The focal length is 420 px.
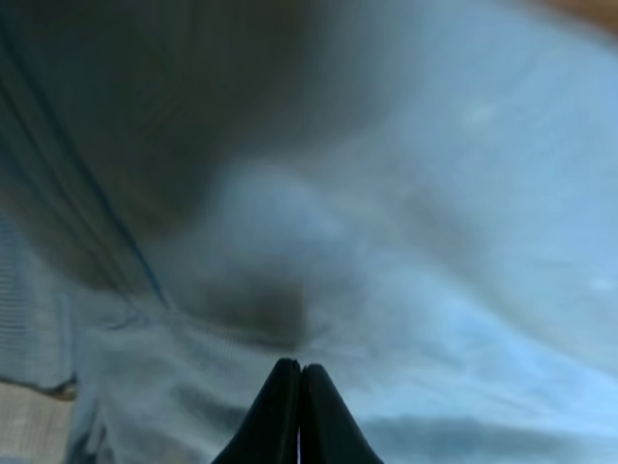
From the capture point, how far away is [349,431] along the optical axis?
6.3 cm

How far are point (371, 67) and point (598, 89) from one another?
2.10 inches

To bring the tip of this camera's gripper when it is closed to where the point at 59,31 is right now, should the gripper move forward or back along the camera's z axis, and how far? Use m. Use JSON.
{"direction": "back", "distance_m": 0.017}

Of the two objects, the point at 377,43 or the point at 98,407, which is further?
the point at 98,407

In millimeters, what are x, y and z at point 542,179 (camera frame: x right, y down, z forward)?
(58, -13, 104)

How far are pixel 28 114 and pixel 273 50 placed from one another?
0.172ft

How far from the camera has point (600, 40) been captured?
9.0cm

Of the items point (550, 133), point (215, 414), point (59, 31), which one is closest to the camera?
point (59, 31)

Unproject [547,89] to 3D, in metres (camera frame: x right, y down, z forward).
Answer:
(0.053, -0.032, 0.093)

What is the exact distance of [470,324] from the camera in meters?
0.121

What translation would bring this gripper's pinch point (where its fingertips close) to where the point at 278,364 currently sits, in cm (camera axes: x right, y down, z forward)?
(-0.4, -0.6, -0.5)

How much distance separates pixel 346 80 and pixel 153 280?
0.068 meters

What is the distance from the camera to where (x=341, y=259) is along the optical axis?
0.358 feet

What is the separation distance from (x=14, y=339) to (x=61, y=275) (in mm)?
22

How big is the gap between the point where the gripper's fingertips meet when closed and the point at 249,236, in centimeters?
3.6

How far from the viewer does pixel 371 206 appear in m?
0.104

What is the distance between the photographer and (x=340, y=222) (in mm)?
105

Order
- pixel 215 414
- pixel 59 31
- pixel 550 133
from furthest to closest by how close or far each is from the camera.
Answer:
1. pixel 215 414
2. pixel 550 133
3. pixel 59 31

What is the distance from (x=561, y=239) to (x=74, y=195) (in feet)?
0.405

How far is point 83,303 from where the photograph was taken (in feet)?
0.349

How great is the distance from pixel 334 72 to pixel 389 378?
90mm

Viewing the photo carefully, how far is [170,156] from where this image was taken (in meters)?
0.094

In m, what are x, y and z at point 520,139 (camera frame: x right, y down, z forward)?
(0.049, -0.021, 0.098)

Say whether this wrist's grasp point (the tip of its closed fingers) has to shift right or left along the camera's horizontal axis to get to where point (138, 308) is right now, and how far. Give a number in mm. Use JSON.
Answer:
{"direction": "left", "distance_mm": 42}

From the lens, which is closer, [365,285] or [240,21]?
[240,21]

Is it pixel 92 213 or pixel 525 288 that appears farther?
pixel 525 288

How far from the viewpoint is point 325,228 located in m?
0.106
